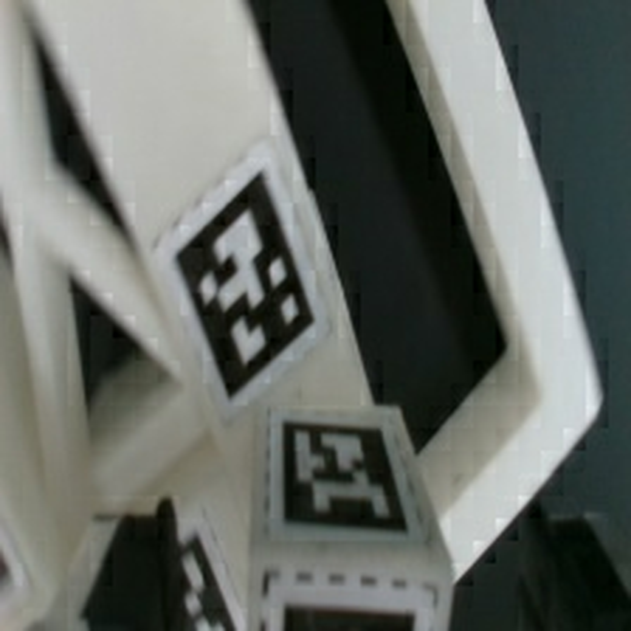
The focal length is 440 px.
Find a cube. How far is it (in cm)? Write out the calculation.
Location: (347, 533)
Edges: (252, 519), (435, 519)
Span in pixels = 435 - 252 = 183 px
Physical span ~ 3.0 cm
Depth = focal length * physical span / span in pixels = 440 * 3.0 / 183 = 7.2 cm
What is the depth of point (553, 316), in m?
0.174
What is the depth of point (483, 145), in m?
0.157
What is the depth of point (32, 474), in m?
0.100
